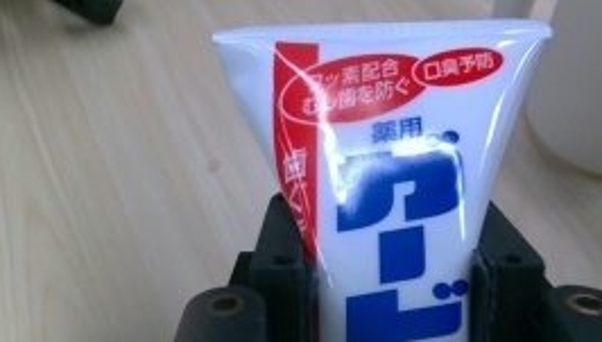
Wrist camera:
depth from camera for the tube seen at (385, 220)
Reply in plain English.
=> From where the picture was taken, the tube seen at (385, 220) is about 7.8 centimetres away.
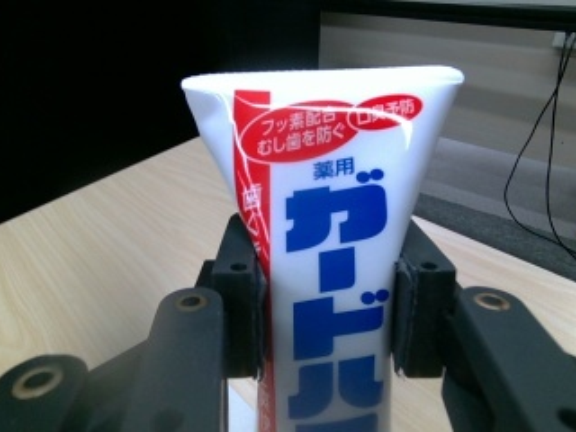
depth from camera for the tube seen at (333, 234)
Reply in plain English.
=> From where the picture was taken, the tube seen at (333, 234) is about 7.8 centimetres away.
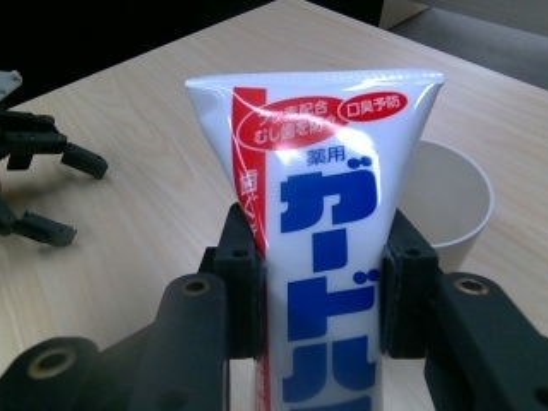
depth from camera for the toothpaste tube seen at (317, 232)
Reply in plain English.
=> From where the picture was taken, the toothpaste tube seen at (317, 232) is about 8.1 centimetres away.
